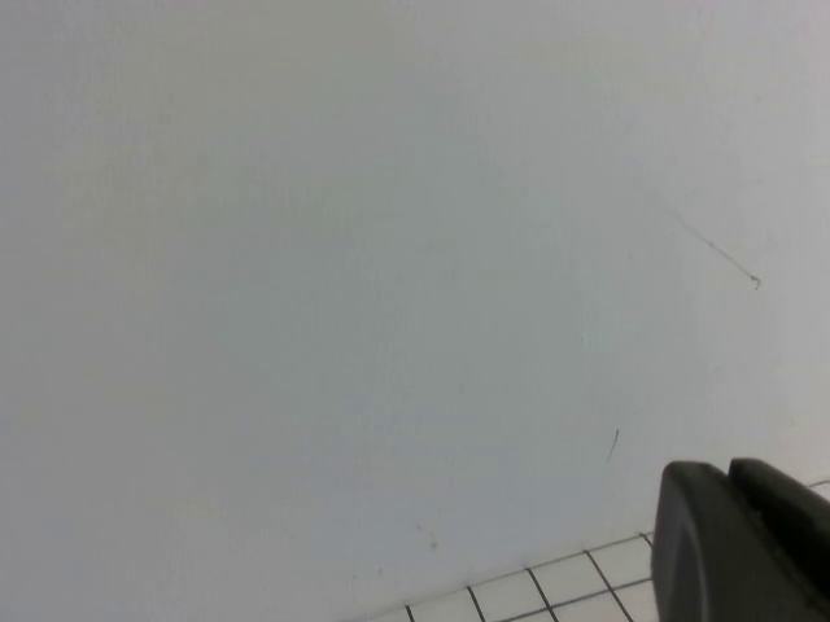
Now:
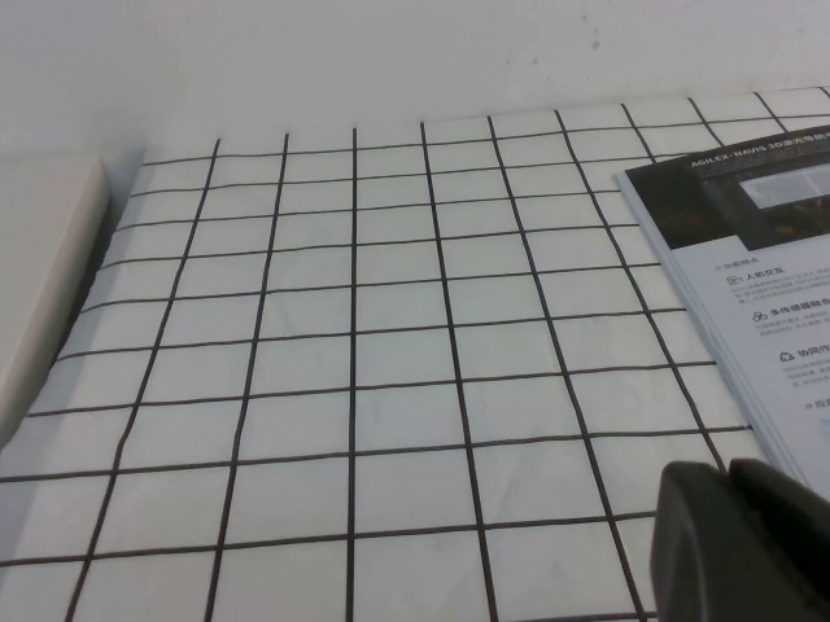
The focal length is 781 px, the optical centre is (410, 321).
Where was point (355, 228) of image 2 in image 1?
out of view
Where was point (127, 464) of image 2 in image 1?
out of view
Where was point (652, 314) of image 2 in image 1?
out of view
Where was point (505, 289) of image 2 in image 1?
out of view
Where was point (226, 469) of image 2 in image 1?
out of view
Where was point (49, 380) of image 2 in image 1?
out of view
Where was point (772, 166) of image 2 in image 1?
out of view
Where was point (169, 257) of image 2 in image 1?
out of view
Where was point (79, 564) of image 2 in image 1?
out of view
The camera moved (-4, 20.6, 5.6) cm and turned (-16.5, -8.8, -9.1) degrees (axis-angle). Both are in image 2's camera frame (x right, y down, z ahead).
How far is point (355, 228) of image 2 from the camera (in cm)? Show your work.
In image 1: out of view, so can't triangulate
Depth ≈ 41.0 cm
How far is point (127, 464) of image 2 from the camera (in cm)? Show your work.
In image 1: out of view, so can't triangulate
Depth ≈ 30.1 cm
